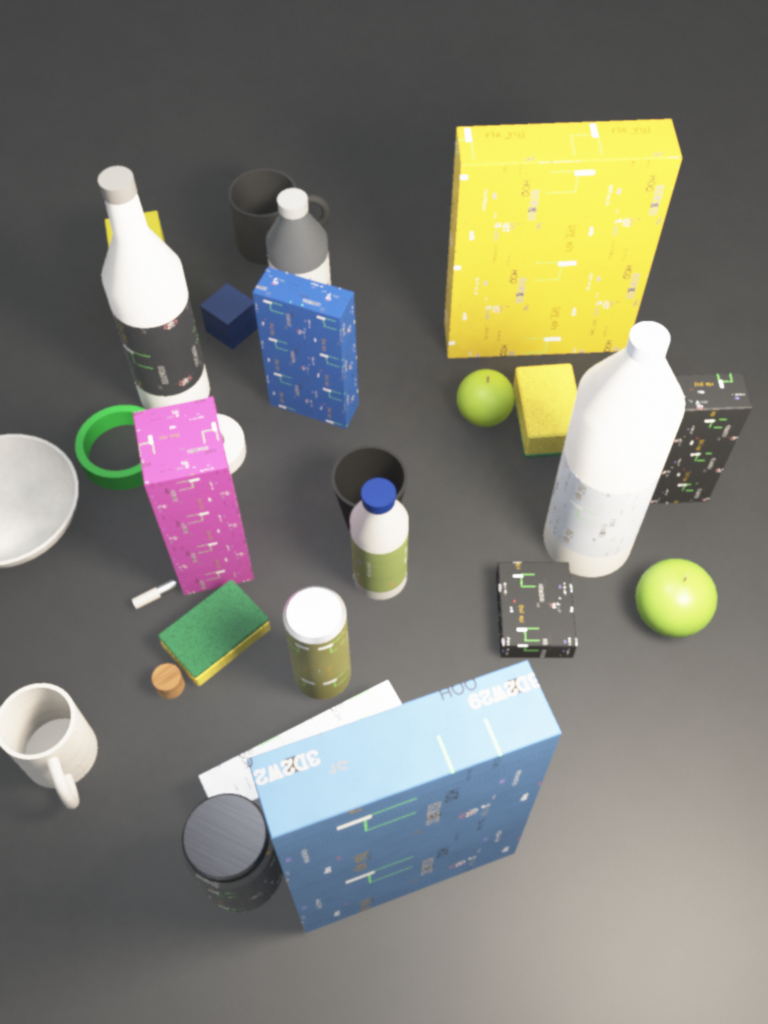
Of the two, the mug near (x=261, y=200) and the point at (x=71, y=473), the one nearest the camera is the point at (x=71, y=473).
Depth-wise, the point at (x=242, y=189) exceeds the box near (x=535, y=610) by 25 centimeters.
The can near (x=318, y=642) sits 90 centimeters from the camera.
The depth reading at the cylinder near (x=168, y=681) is 100 centimeters.
